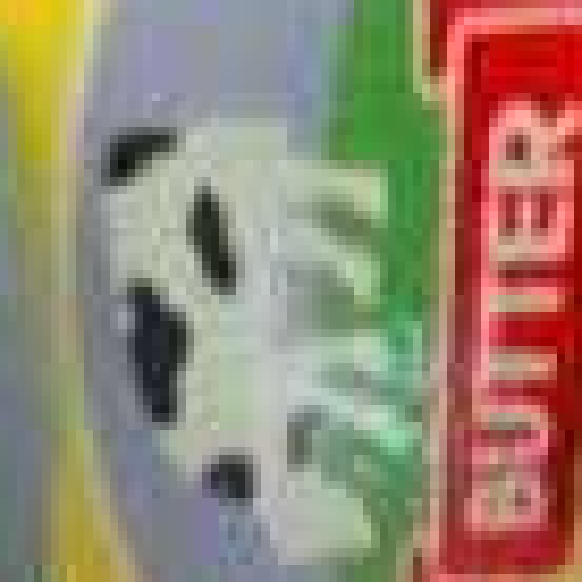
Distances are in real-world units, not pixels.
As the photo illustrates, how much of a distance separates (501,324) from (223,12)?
21mm

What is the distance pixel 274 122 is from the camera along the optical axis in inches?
2.26

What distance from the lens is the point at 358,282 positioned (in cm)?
6.1

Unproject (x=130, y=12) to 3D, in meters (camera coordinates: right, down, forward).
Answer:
(-0.009, -0.011, 0.055)

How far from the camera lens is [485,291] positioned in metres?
0.061

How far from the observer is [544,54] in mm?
56

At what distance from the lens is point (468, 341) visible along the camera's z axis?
62 millimetres

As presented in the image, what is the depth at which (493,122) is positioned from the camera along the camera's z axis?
58 mm

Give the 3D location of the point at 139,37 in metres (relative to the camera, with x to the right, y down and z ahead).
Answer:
(-0.008, -0.010, 0.056)

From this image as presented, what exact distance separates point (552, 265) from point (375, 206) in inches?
0.42

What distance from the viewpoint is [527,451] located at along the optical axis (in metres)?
0.065

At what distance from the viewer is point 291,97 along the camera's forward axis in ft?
0.187

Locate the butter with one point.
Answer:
[316,265]
